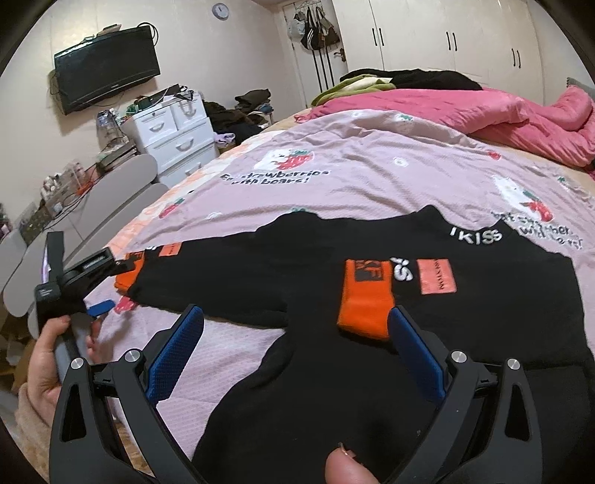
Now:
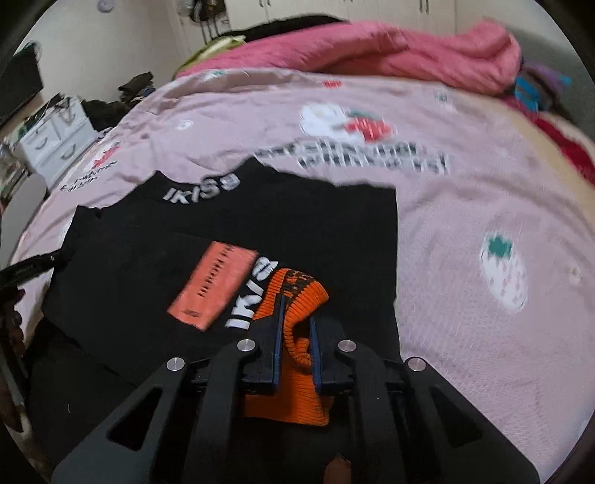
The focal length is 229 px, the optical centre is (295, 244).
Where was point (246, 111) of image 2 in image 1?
[453, 167]
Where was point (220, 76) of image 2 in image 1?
[408, 122]
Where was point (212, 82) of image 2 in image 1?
[401, 124]
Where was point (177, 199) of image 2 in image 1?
[463, 238]
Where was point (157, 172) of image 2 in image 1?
[430, 207]
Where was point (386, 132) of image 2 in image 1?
[549, 214]
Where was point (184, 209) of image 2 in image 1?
[476, 248]
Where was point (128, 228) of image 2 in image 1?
[431, 252]
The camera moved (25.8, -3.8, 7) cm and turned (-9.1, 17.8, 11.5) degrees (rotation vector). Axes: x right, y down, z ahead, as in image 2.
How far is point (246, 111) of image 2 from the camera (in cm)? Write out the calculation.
Same point in image 1: (453, 167)
Lens distortion: too large to triangulate
Depth ≈ 36.4 cm
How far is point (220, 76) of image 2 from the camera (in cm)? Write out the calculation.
Same point in image 1: (408, 122)
Lens distortion: too large to triangulate
Depth ≈ 43.6 cm
